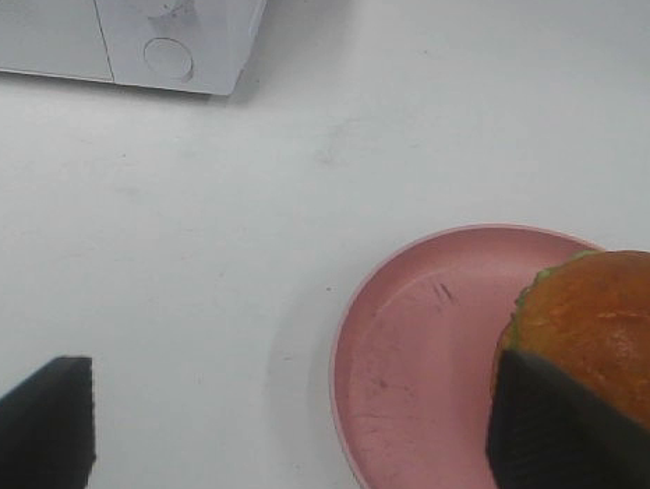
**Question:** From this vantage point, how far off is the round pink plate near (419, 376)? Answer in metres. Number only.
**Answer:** 0.390

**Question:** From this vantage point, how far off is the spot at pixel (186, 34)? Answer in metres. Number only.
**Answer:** 0.476

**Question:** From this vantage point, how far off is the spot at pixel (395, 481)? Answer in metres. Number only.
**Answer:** 0.354

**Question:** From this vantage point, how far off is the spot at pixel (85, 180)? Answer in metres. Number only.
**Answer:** 0.479

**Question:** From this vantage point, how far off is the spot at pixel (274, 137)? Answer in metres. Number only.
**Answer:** 0.515

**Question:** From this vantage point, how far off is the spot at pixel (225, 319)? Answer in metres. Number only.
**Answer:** 0.413

